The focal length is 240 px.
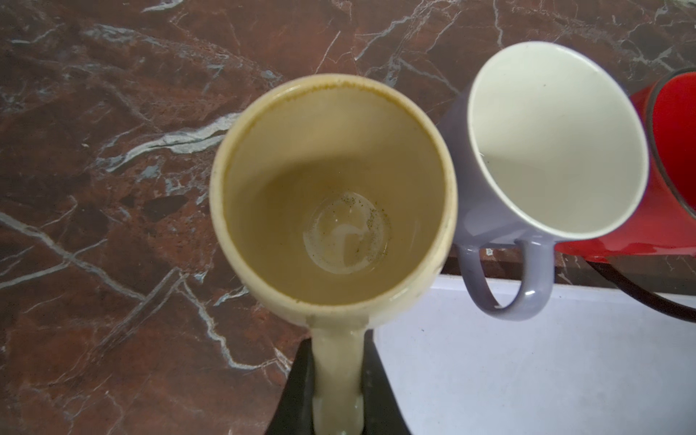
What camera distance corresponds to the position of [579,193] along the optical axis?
0.403 feet

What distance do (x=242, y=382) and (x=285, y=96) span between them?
0.510ft

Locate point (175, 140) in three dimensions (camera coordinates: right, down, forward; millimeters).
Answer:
(-122, -51, 174)

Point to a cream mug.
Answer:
[331, 189]

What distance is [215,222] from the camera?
7.3 cm

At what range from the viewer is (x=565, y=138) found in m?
0.131

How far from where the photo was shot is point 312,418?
2.55 inches

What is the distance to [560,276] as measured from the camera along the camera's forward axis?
186 mm

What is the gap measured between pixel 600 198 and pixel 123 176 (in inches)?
10.86

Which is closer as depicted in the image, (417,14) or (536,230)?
(536,230)

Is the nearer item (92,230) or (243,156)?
(243,156)

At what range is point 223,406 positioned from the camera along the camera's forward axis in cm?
14.7

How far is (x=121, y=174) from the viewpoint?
165 mm

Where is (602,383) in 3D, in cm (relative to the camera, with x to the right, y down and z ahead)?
(18.1, 11.0, 17.3)

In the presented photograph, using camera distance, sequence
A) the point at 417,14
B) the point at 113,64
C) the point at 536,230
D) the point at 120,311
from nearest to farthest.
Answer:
the point at 536,230 → the point at 120,311 → the point at 113,64 → the point at 417,14

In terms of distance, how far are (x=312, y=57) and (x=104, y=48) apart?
153 millimetres

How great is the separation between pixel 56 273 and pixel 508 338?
0.972ft

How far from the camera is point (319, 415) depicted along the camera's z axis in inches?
2.70
